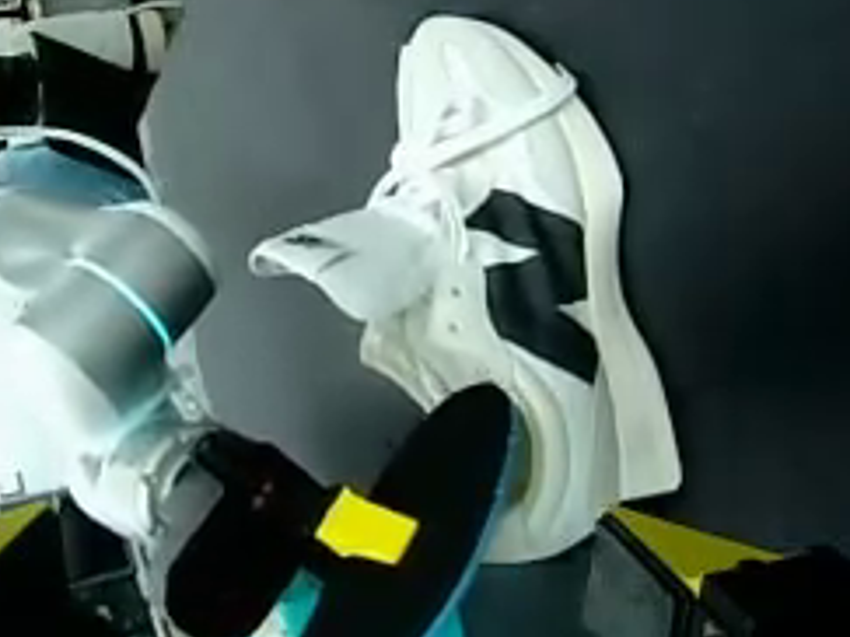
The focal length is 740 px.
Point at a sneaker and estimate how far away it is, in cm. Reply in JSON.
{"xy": [480, 274], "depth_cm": 33.0}
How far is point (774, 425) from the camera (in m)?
0.278
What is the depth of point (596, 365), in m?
0.325
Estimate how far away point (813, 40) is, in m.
0.240
